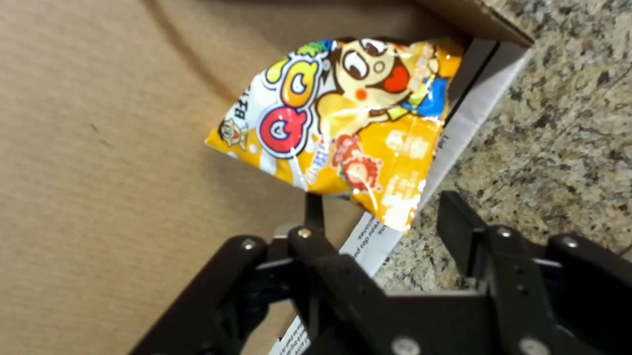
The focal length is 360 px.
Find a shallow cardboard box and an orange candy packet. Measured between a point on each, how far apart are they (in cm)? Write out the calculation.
Shallow cardboard box: pixel (99, 206), depth ≈ 18.8 cm
Orange candy packet: pixel (345, 118), depth ≈ 13.9 cm
Gap across the image ≈ 13.0 cm
Depth gap = 18.8 - 13.9 = 4.9 cm
Total distance = sqrt(gap across the image^2 + depth gap^2) = sqrt(13.0^2 + 4.9^2) = 13.9 cm
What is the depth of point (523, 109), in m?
0.213
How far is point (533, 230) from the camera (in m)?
0.207
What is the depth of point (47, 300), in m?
0.210
